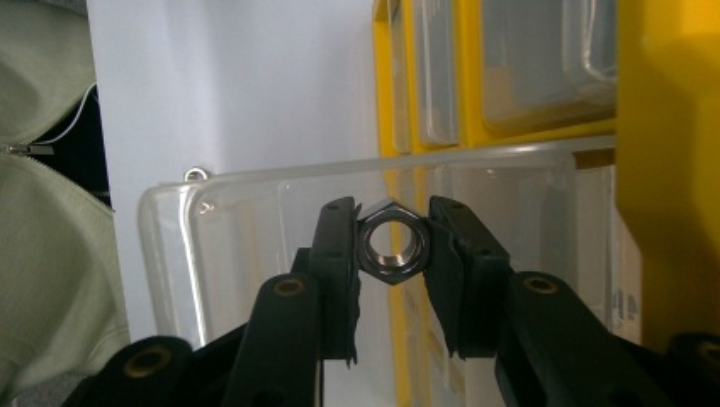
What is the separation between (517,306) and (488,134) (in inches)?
3.20

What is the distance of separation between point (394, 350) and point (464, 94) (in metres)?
0.297

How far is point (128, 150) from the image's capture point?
1.110 ft

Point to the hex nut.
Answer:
(391, 238)

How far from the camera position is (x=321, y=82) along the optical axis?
0.346m

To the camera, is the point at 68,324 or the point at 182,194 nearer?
the point at 182,194

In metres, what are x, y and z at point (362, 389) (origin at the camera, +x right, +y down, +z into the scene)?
(0.003, 0.191, 0.377)

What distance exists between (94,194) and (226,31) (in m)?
0.215

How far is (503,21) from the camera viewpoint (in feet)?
0.407

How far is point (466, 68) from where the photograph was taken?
0.462 ft

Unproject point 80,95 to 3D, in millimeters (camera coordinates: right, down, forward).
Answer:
(-275, -106, 361)

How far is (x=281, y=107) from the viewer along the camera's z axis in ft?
1.133

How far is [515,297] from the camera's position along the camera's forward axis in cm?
6.7

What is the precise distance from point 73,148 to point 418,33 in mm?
352

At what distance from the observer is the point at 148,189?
34.3 centimetres

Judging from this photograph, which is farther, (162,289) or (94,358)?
(94,358)

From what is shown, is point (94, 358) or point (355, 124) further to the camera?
point (94, 358)

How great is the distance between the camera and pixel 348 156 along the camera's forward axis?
13.93 inches
